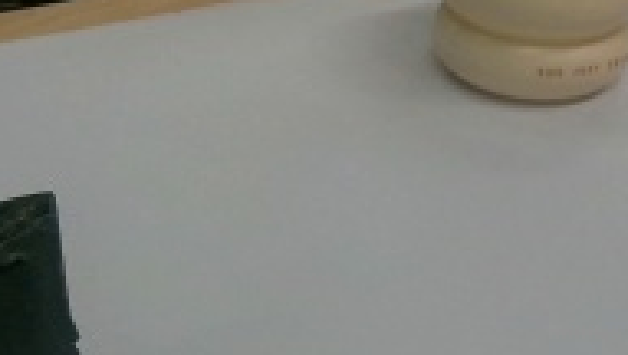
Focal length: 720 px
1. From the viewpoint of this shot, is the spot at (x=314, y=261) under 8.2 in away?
No
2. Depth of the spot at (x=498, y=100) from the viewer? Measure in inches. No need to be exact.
14 in
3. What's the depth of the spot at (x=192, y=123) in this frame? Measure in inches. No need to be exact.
14 in
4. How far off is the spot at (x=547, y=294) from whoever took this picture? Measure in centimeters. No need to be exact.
25 cm
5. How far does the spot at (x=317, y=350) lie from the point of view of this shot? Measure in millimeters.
233 mm
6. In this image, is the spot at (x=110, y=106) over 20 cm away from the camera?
Yes
